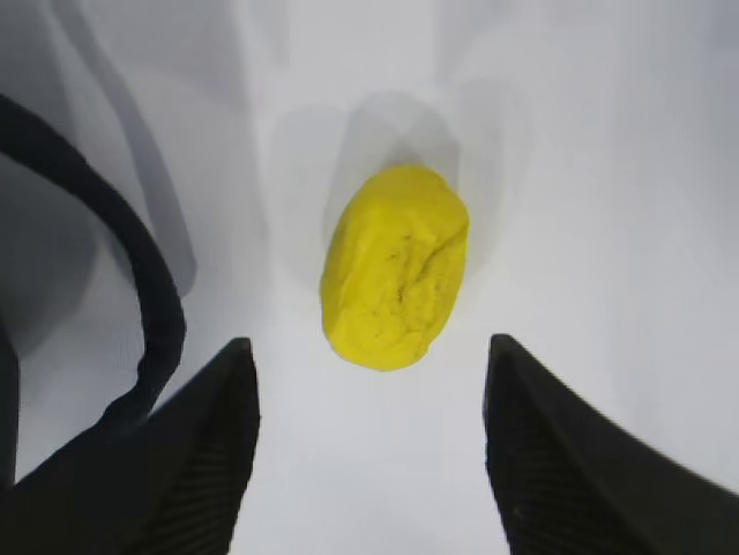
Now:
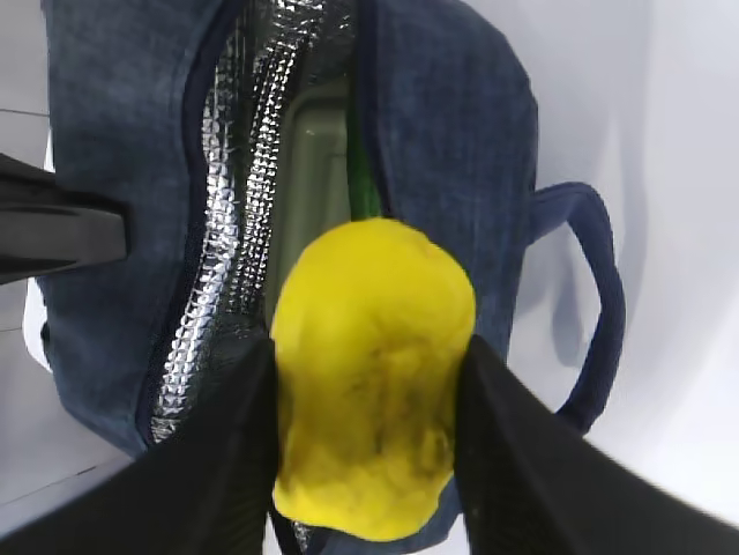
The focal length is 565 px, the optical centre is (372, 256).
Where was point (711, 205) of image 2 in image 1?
[309, 28]
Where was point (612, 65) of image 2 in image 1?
out of view
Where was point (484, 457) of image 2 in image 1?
on the gripper
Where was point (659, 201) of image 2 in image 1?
[264, 45]
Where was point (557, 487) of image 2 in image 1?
on the gripper
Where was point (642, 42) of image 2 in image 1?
out of view
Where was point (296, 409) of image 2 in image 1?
moved
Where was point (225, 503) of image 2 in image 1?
on the gripper
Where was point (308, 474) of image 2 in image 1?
moved
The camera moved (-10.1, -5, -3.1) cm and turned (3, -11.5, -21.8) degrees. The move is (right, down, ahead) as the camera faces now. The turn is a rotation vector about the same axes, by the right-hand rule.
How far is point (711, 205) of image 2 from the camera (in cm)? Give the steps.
In image 1: (309, 28)
Lens distortion: small
Corrected for the turn = (309, 28) rotated by (-3, 11.5, 21.8) degrees = (503, 73)
Shift in x = 503 - 711 = -208 px
Pixels from centre = 503 - 372 = 131 px
Depth = (focal length * move right - pixels from centre * move ahead) / shift = (565 * (-10.1) - 131 * (-3.1)) / (-208) = (-5706.5 - (-406.1)) / (-208) = -5300.4 / (-208) = 25.5 cm
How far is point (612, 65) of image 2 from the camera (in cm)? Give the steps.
In image 1: out of view, so can't triangulate
Estimated depth: about 27.6 cm
